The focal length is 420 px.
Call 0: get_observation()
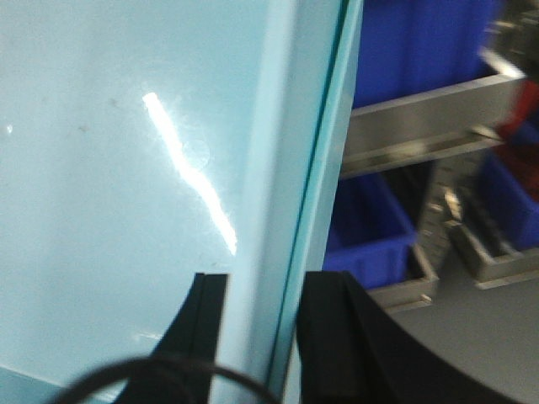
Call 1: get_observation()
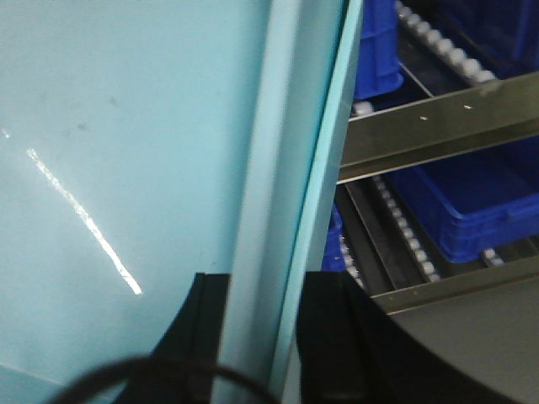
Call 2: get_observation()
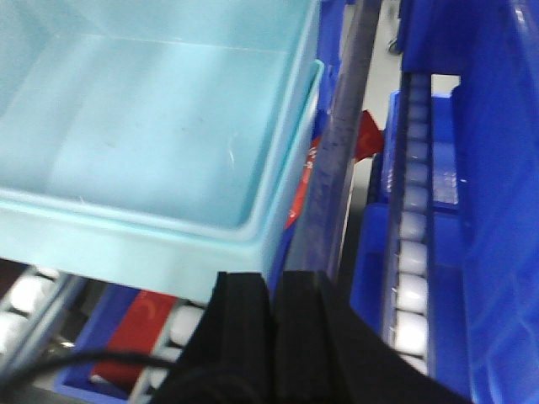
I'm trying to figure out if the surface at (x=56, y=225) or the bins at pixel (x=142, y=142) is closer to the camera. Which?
The surface at (x=56, y=225).
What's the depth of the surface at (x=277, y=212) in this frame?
About 25.2 cm.
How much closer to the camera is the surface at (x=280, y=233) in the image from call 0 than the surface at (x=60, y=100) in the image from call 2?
28.2 cm.
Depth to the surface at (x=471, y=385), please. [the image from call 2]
About 30.8 cm.
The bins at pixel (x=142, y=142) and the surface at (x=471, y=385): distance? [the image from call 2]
About 32.8 cm.
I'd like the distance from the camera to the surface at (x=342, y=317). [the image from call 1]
About 9.3 cm.
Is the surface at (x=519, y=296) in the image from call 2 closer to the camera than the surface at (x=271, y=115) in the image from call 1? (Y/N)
N.
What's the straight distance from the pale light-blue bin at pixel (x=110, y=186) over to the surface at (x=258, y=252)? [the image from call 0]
About 15.4 cm.
